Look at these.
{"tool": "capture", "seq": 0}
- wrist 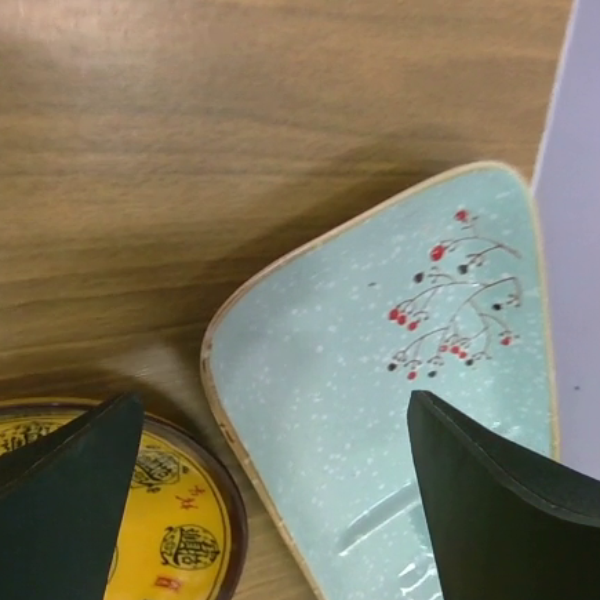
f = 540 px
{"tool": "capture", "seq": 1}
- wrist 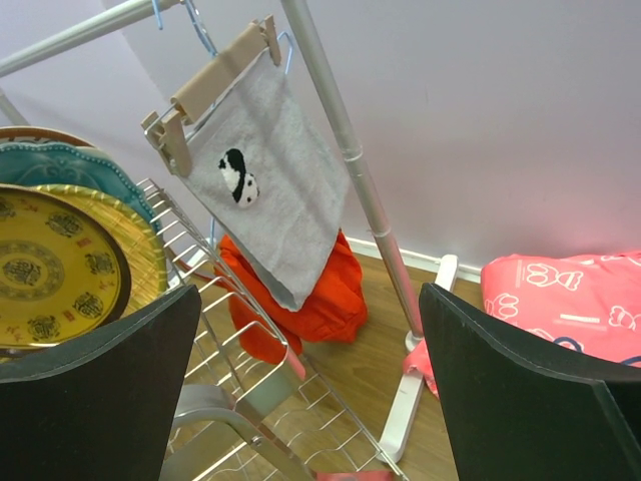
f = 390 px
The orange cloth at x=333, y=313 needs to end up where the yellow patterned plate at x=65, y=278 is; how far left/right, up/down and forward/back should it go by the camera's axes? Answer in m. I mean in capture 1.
left: 0.266 metres / up: 0.070 metres / back: 0.203 metres

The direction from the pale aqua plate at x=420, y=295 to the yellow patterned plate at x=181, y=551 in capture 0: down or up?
down

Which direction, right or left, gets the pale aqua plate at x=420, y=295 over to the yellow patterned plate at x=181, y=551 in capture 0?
left

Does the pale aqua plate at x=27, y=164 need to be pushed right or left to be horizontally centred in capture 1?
right

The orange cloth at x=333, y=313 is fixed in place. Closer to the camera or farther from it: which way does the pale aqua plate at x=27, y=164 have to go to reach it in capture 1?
farther

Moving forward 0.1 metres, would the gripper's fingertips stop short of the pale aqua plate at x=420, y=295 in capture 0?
no

